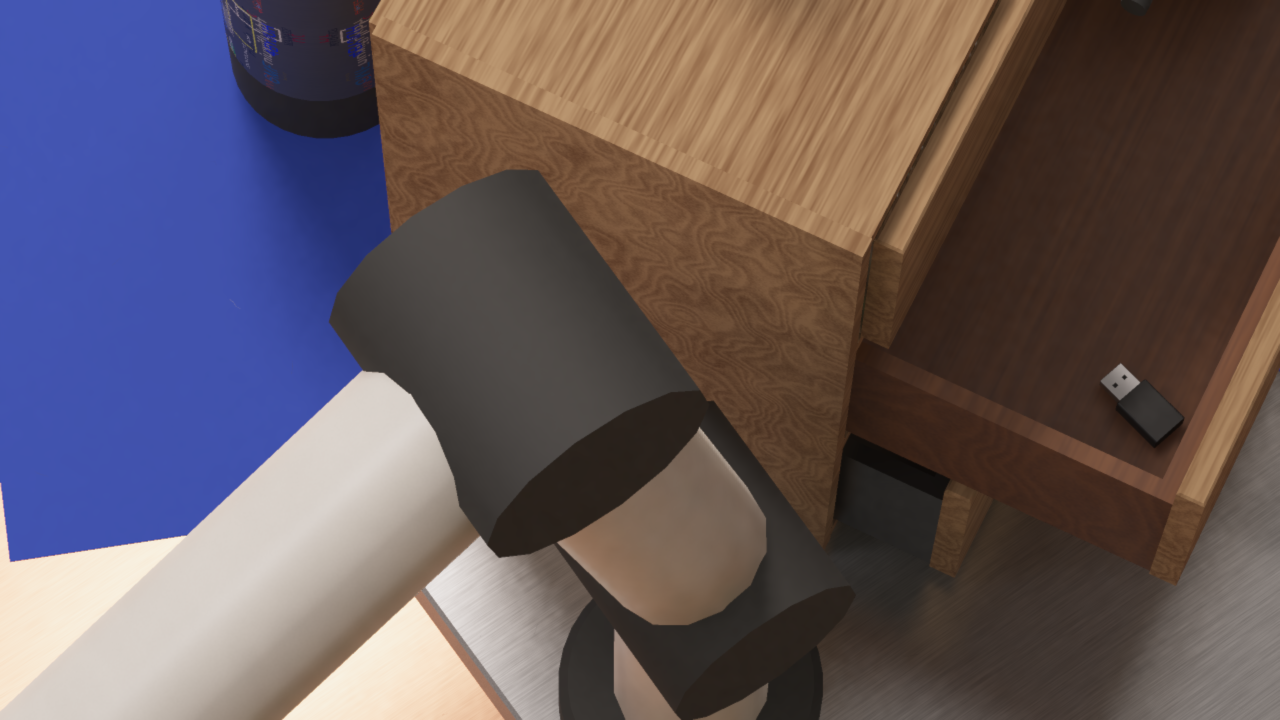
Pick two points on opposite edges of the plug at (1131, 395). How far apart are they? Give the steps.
Actual size ≈ 3.6 cm
Opposite edges: (1110, 373), (1170, 434)
Apparent size = √((1170 − 1110)² + (434 − 373)²) = 86 px
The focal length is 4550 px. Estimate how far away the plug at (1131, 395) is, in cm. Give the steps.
Distance from the camera = focal length × actual size / apparent size = 4550 × 3.6 / 86 = 190.5 cm
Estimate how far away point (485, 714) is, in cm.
263.1
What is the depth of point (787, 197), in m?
1.681
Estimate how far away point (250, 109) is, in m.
2.055
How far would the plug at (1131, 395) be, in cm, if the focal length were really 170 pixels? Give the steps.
Distance from the camera = focal length × actual size / apparent size = 170 × 3.6 / 86 = 7.1 cm
